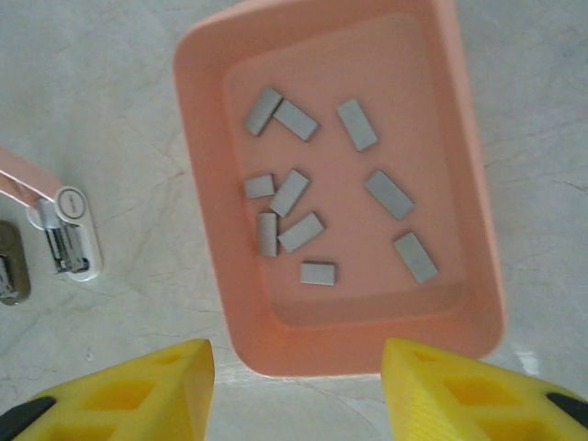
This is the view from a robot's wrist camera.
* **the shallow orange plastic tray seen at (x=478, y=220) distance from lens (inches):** 6.3
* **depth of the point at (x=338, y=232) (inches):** 8.3
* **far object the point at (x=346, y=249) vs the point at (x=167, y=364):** point at (x=346, y=249)
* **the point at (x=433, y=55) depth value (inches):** 7.1
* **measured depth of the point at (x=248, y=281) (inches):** 8.4
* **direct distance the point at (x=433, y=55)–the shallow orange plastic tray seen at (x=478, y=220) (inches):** 3.4
